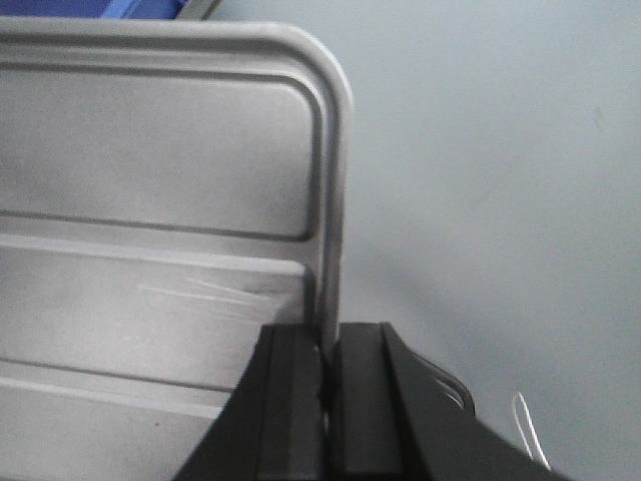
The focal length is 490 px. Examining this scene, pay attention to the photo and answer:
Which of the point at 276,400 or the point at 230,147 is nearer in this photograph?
the point at 276,400

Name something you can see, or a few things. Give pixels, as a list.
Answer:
- thin white wire [526, 426]

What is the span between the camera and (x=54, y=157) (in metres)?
0.122

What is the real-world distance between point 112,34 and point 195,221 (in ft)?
0.145

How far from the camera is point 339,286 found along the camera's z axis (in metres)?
0.114

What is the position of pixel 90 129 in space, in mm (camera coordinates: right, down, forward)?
(-54, -22, 118)

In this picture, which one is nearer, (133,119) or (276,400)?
(276,400)

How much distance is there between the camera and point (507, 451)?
66mm

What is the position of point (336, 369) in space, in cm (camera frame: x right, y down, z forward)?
(0.3, 2.7, 9.4)

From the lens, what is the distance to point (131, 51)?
106mm

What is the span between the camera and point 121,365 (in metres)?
0.137

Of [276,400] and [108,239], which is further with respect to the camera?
[108,239]

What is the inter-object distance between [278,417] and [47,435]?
11.1 centimetres

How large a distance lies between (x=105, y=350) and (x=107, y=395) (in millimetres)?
14

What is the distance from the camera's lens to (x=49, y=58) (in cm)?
11.1

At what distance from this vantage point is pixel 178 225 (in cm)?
12.2

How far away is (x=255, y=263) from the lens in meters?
0.120

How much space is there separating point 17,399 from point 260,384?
0.331 ft
